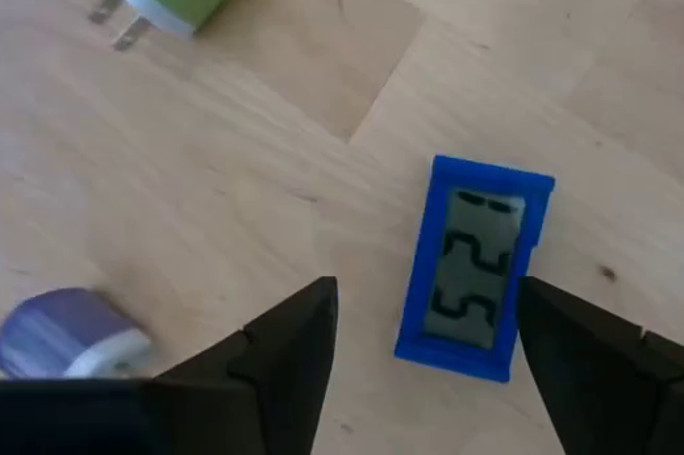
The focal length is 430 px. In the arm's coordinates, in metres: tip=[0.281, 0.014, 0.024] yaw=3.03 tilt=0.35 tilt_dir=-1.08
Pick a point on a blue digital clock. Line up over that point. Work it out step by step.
Blue digital clock: at (474, 266)
Going straight down, the gripper lands at: (434, 275)
Error right in the picture ~ 0.012 m
Error up in the picture ~ 0.002 m
Picture right, in the arm's axes = (cos(yaw), sin(yaw)) = (cos(3.03), sin(3.03)) = (-0.994, 0.111)
Picture up, in the arm's axes = (-sin(yaw), cos(yaw)) = (-0.111, -0.994)
Move = error right * picture right + error up * picture up = 0.012 * (-0.994, 0.111) + 0.002 * (-0.111, -0.994) = (-0.012, -0.001) m
Goal = tip + move = (0.281, 0.014) + (-0.012, -0.001) = (0.269, 0.013) m
Distance to move = sqrt((-0.012)**2 + (-0.001)**2) = 0.012 m
Lined up to begin with (within 0.02 m)? 0.012 < 0.02, so yes
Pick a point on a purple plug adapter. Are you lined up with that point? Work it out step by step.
Purple plug adapter: at (57, 337)
Going straight down, the gripper lands at: (434, 275)
Error right in the picture ~ -0.118 m
Error up in the picture ~ -0.021 m
Picture right, in the arm's axes = (cos(yaw), sin(yaw)) = (cos(3.03), sin(3.03)) = (-0.994, 0.111)
Picture up, in the arm's axes = (-sin(yaw), cos(yaw)) = (-0.111, -0.994)
Move = error right * picture right + error up * picture up = -0.118 * (-0.994, 0.111) + (-0.021) * (-0.111, -0.994) = (0.120, 0.008) m
Goal = tip + move = (0.281, 0.014) + (0.120, 0.008) = (0.401, 0.022) m
Distance to move = sqrt(0.120**2 + 0.008**2) = 0.120 m
Lined up (within 0.02 m)? 0.120 >= 0.02, so no
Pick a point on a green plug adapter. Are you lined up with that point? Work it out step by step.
Green plug adapter: at (179, 1)
Going straight down, the gripper lands at: (434, 275)
Error right in the picture ~ -0.079 m
Error up in the picture ~ 0.084 m
Picture right, in the arm's axes = (cos(yaw), sin(yaw)) = (cos(3.03), sin(3.03)) = (-0.994, 0.111)
Picture up, in the arm's axes = (-sin(yaw), cos(yaw)) = (-0.111, -0.994)
Move = error right * picture right + error up * picture up = -0.079 * (-0.994, 0.111) + 0.084 * (-0.111, -0.994) = (0.069, -0.092) m
Goal = tip + move = (0.281, 0.014) + (0.069, -0.092) = (0.350, -0.078) m
Distance to move = sqrt(0.069**2 + (-0.092)**2) = 0.115 m
Lined up (within 0.02 m)? 0.115 >= 0.02, so no
